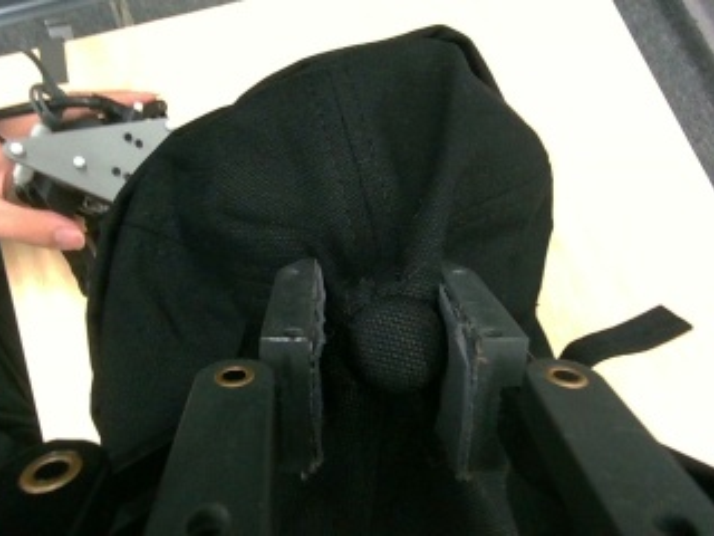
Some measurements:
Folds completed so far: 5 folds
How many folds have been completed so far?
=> 5 folds
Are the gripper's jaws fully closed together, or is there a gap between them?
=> There is a gap; they're partly open
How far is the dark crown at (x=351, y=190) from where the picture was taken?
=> 12.8 cm
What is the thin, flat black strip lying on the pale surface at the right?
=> A black strap
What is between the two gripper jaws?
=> A rounded bulge of black fabric
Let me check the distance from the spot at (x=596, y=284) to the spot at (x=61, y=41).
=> 50.3 cm
